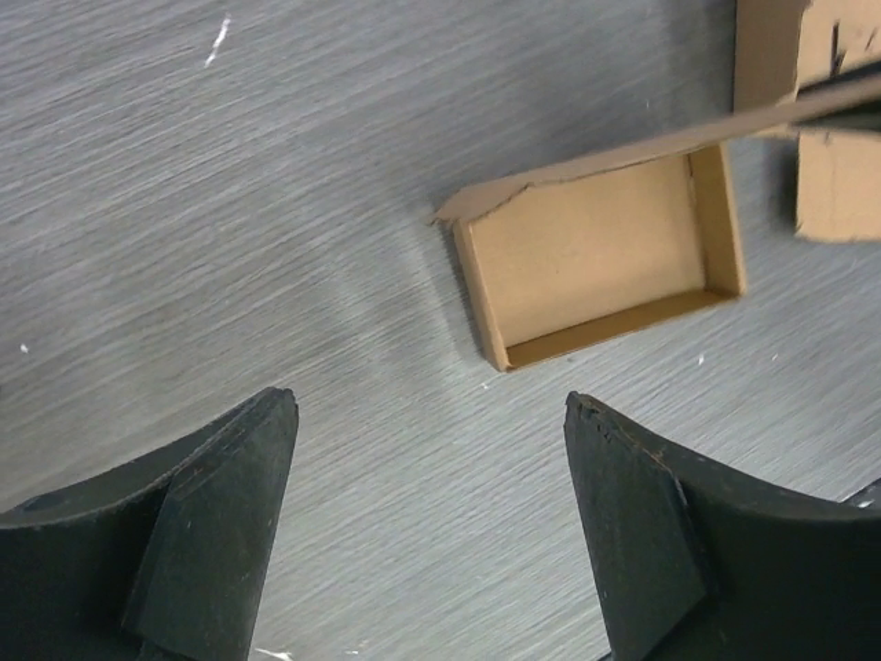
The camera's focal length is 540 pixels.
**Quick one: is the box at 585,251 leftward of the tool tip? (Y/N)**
N

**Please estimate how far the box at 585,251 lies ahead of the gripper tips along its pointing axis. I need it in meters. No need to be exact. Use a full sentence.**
To be level with the box at 585,251, the gripper must still advance 0.13 m.

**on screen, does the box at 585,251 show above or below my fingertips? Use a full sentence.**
The box at 585,251 appears above the fingertips in the frame.

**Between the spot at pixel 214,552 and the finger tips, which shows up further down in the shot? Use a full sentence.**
In the shot, the spot at pixel 214,552 appears further down.

